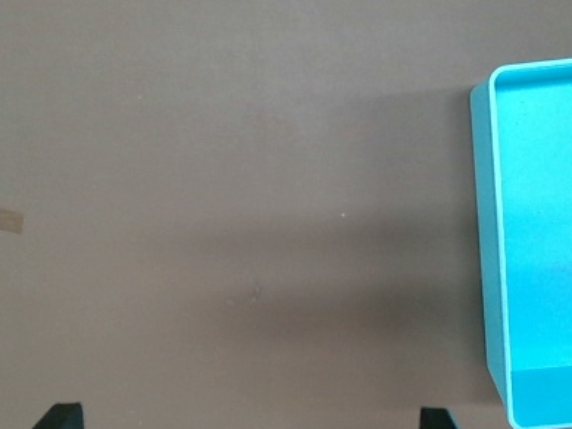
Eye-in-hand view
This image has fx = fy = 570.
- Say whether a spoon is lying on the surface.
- No, there isn't one.
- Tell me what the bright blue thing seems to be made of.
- It seems to be made of plastic.
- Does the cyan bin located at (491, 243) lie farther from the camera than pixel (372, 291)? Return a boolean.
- false
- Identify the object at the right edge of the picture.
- It is an open rectangular bin.
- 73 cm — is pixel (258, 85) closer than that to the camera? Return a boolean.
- true
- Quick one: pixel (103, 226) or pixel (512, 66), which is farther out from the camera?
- Looks like pixel (103, 226).
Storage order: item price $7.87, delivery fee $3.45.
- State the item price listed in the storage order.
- $7.87
